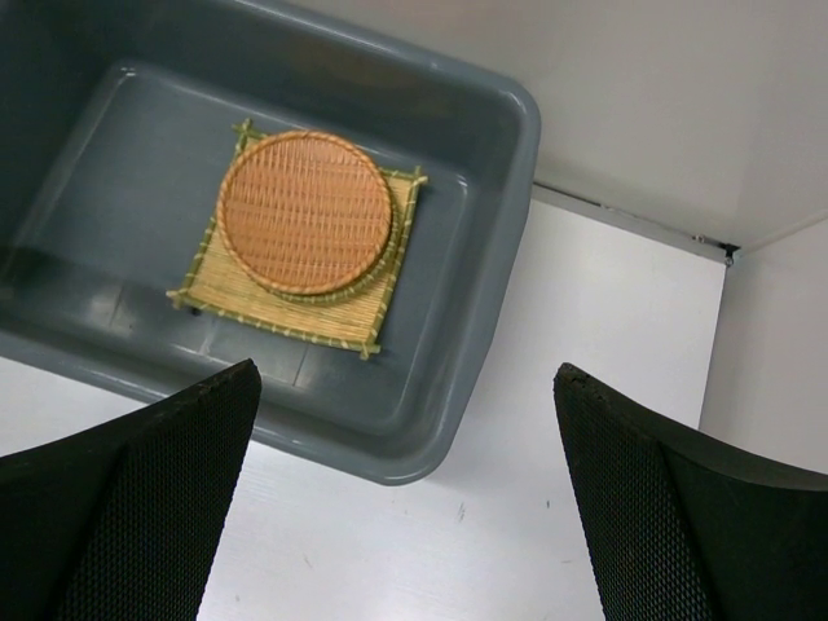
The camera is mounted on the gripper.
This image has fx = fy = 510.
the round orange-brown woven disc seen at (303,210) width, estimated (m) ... 0.179
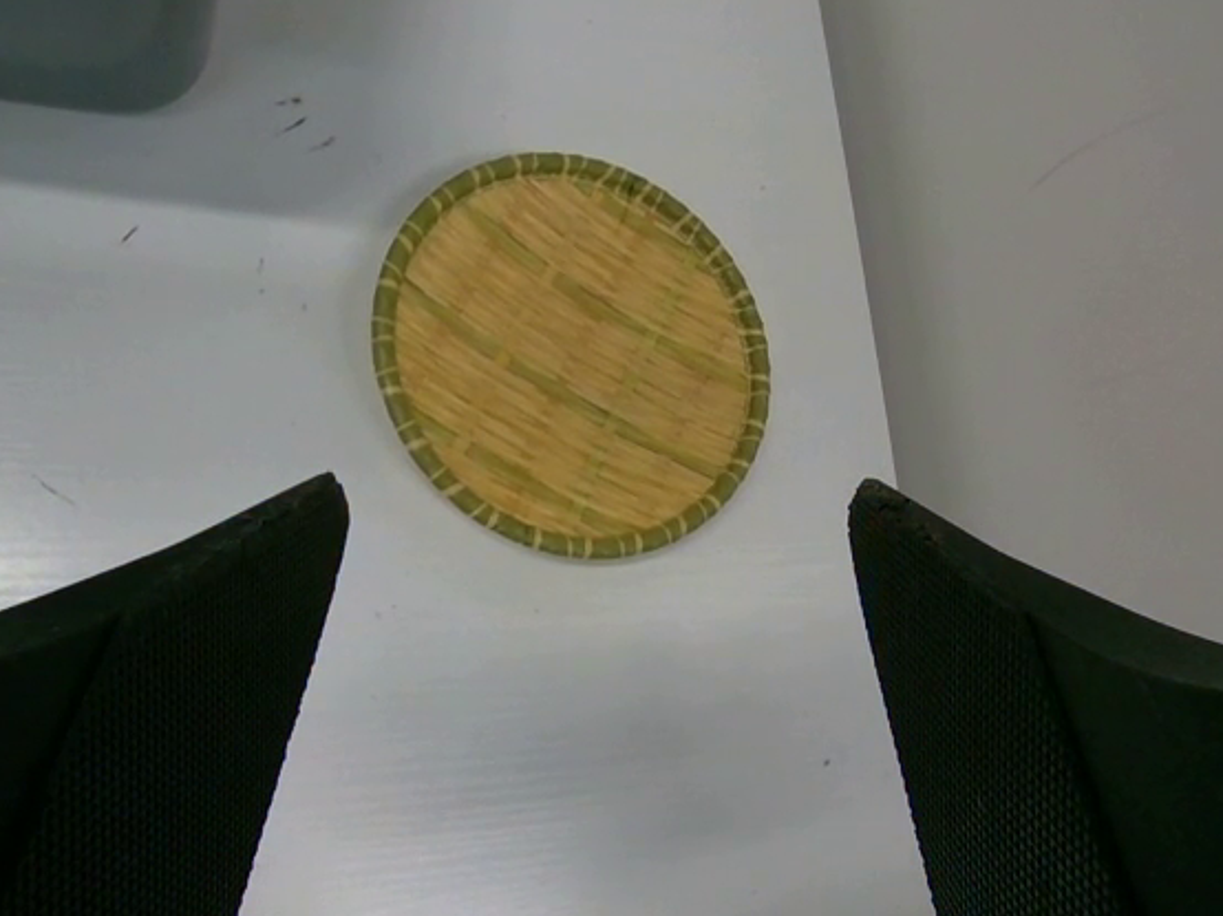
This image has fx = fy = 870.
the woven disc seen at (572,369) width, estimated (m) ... 0.177
